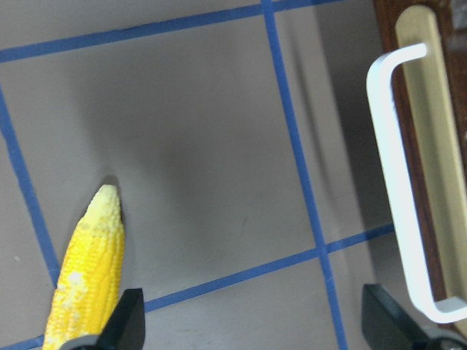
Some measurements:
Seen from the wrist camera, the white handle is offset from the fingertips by 12.2 centimeters to the right.
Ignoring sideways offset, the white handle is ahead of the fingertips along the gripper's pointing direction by 5.1 centimeters.
